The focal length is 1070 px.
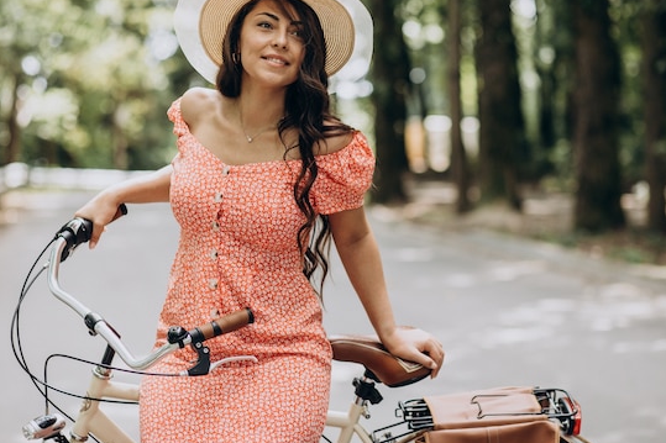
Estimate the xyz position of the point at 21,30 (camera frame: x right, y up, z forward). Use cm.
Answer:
(-708, 435, 2421)

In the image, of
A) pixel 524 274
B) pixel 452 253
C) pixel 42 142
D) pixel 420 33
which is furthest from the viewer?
pixel 42 142

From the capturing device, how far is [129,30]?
49590 mm

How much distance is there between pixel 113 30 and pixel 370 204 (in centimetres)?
2654

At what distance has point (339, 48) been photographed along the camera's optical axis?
3340mm

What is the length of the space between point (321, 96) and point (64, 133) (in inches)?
2101

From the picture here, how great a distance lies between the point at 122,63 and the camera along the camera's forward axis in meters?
48.3

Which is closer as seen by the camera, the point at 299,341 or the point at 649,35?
the point at 299,341

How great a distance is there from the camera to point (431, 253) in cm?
1557

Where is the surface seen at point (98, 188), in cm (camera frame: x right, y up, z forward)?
(-947, 135, 4306)

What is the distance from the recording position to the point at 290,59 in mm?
3126

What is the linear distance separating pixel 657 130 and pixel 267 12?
1681 centimetres

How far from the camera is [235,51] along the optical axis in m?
3.32

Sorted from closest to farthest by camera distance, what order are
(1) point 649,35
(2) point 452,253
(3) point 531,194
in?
(2) point 452,253, (1) point 649,35, (3) point 531,194

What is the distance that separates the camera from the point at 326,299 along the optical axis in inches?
427

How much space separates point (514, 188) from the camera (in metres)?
20.3

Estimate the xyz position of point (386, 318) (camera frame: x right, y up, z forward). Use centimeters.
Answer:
(16, -30, 324)

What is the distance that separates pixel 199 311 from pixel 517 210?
17.4 m

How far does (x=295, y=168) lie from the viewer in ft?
10.1

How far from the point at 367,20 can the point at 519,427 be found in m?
1.31

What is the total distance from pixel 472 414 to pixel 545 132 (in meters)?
36.2

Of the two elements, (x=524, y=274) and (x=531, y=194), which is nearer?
(x=524, y=274)

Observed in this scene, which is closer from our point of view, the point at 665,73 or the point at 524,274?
the point at 524,274
